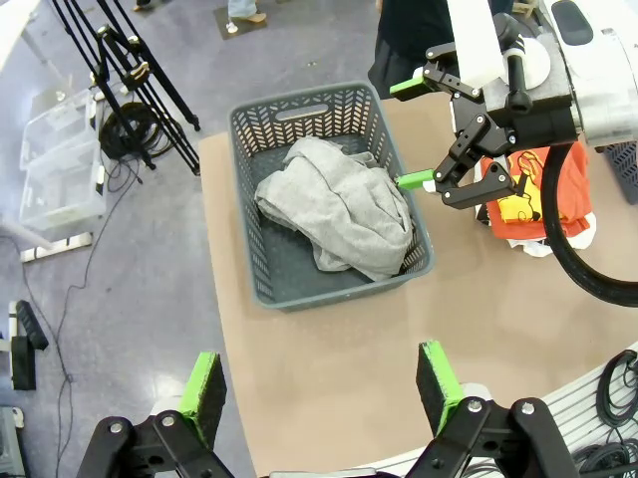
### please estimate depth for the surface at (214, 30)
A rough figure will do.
194 cm

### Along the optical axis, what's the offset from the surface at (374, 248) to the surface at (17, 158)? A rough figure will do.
129 cm

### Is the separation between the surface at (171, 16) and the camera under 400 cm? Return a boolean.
True

